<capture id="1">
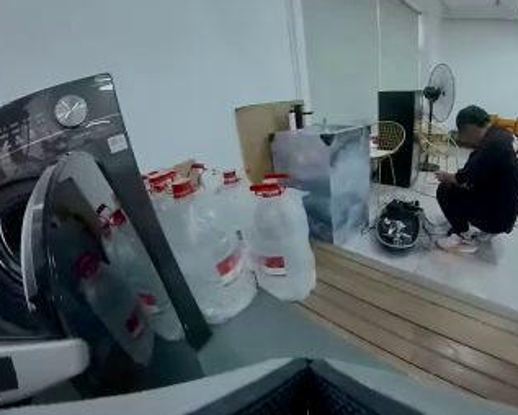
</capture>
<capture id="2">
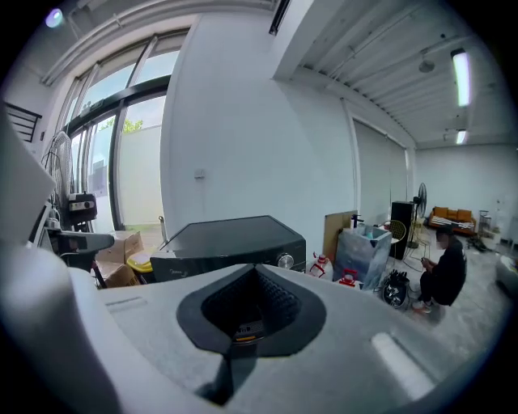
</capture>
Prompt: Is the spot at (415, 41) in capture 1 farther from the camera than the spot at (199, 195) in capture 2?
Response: yes

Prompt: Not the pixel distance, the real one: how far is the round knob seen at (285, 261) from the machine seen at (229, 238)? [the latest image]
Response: 0.2 m

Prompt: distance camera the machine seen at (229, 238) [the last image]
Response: 0.5 m

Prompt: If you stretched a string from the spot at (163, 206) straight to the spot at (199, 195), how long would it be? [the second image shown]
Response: 0.4 m

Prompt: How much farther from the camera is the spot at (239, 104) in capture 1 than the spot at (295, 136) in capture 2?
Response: 0.4 m

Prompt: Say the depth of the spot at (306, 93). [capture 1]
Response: 1.8 m

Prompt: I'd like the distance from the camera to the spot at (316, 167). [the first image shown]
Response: 1.5 m

